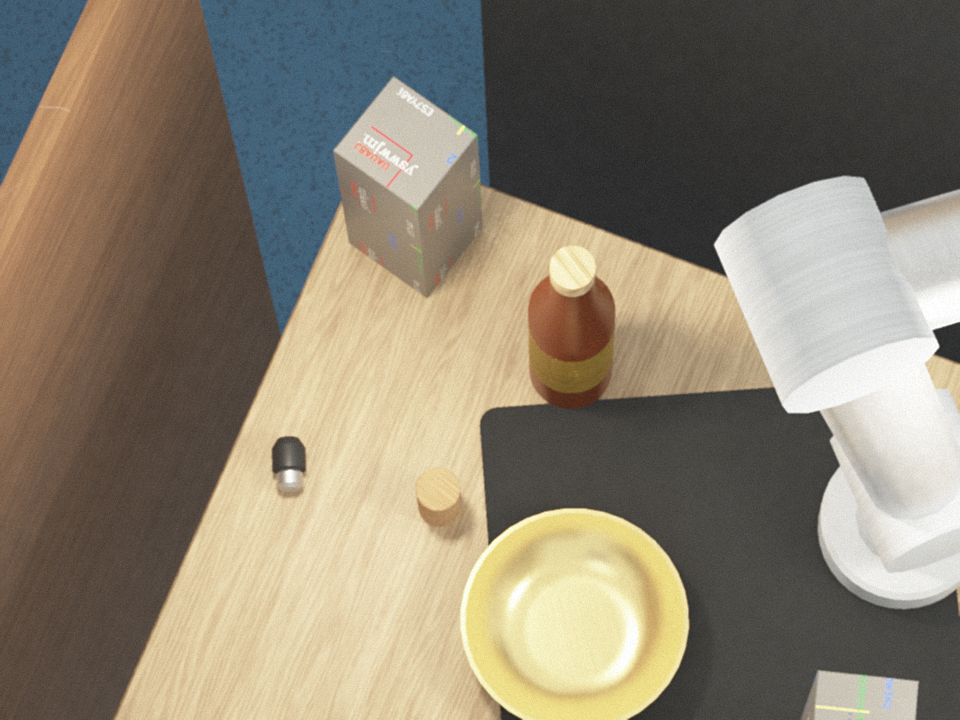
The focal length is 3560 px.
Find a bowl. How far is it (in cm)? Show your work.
Position in the image: (574, 618)
Edges: (461, 614), (687, 614)
Apparent span = 687 − 461 = 226 px
Physical span ≈ 15.7 cm
Distance = focal length × physical span ÷ apparent span = 3560 × 15.7 ÷ 226 = 247.3 cm
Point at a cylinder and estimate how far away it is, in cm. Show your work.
Position in the image: (439, 497)
Edges: (417, 499), (460, 494)
Apparent span = √((460 − 417)² + (499 − 494)²) = 43 px
Physical span ≈ 3.0 cm
Distance = focal length × physical span ÷ apparent span = 3560 × 3.0 ÷ 43 = 248.4 cm
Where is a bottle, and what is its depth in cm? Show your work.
Position in the image: (571, 331)
Edges: (528, 327), (614, 327)
Apparent span = 614 − 528 = 86 px
Physical span ≈ 5.9 cm
Distance = focal length × physical span ÷ apparent span = 3560 × 5.9 ÷ 86 = 244.2 cm
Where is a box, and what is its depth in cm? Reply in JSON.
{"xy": [410, 186], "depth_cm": 240.4}
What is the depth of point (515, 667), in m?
2.494
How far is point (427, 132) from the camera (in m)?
2.415
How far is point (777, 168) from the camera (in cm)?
302.4
